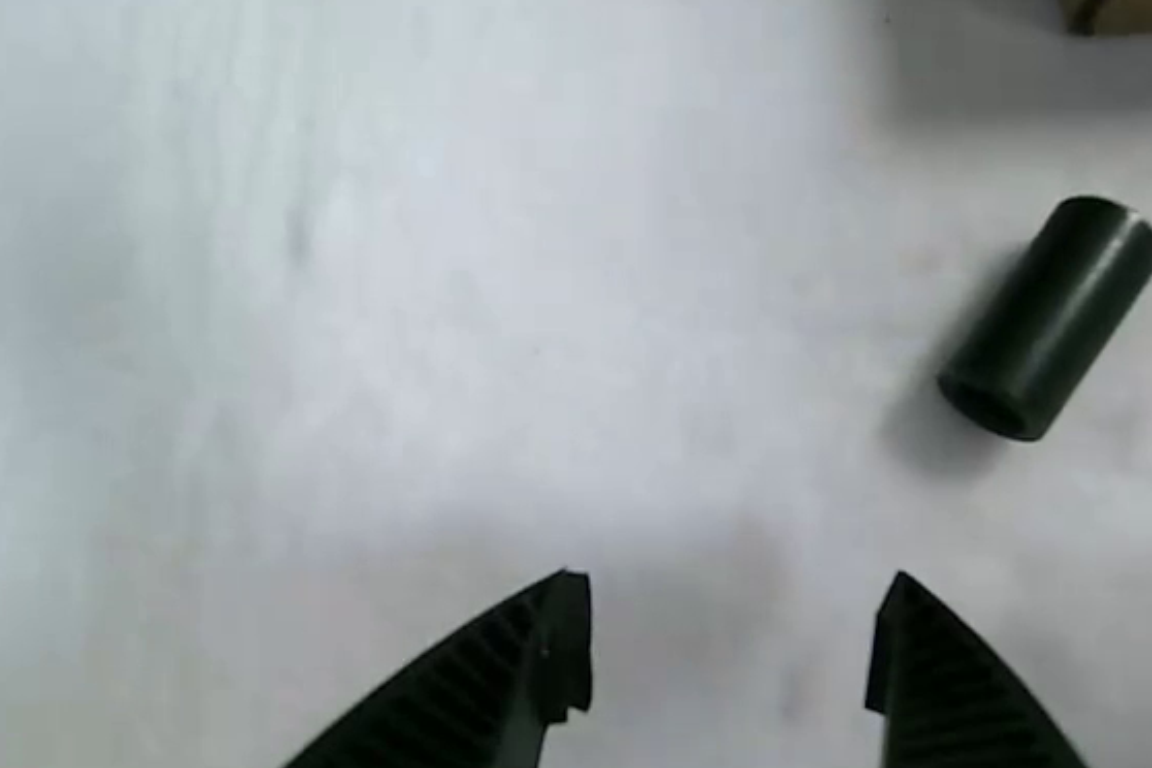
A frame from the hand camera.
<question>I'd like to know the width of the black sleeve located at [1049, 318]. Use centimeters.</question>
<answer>About 1.7 cm across.</answer>
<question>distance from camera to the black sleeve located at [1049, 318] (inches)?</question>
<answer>Looks like 5.4 in.</answer>
